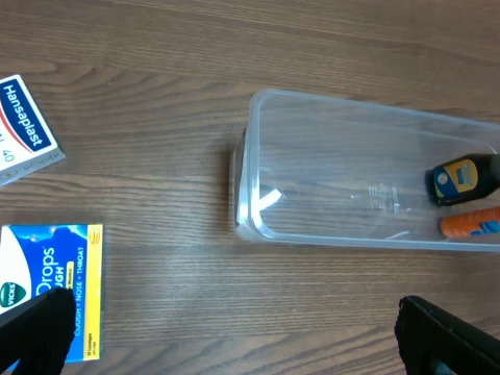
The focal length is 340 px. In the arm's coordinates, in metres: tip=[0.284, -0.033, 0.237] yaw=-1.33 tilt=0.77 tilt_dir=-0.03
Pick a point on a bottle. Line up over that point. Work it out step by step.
Bottle: at (460, 181)
Going straight down, the gripper lands at: (167, 290)
Error right in the image ~ 0.315 m
Error up in the image ~ 0.122 m
Image right, in the arm's axes = (cos(yaw), sin(yaw)) = (cos(-1.33), sin(-1.33)) = (0.238, -0.971)
Image up, in the arm's axes = (-sin(yaw), cos(yaw)) = (0.971, 0.238)
Move = error right * image right + error up * image up = 0.315 * (0.238, -0.971) + 0.122 * (0.971, 0.238) = (0.193, -0.277) m
Target = tip + move = (0.284, -0.033) + (0.193, -0.277) = (0.477, -0.310) m
Length of the move = sqrt(0.193**2 + (-0.277)**2) = 0.338 m
Lined up to begin with (within 0.02 m)? 0.338 >= 0.02, so no
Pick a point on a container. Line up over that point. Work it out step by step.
Container: at (333, 156)
Going straight down, the gripper lands at: (167, 290)
Error right in the image ~ 0.188 m
Error up in the image ~ 0.158 m
Image right, in the arm's axes = (cos(yaw), sin(yaw)) = (cos(-1.33), sin(-1.33)) = (0.238, -0.971)
Image up, in the arm's axes = (-sin(yaw), cos(yaw)) = (0.971, 0.238)
Move = error right * image right + error up * image up = 0.188 * (0.238, -0.971) + 0.158 * (0.971, 0.238) = (0.198, -0.145) m
Target = tip + move = (0.284, -0.033) + (0.198, -0.145) = (0.482, -0.178) m
Length of the move = sqrt(0.198**2 + (-0.145)**2) = 0.245 m
Lined up to begin with (within 0.02 m)? 0.245 >= 0.02, so no
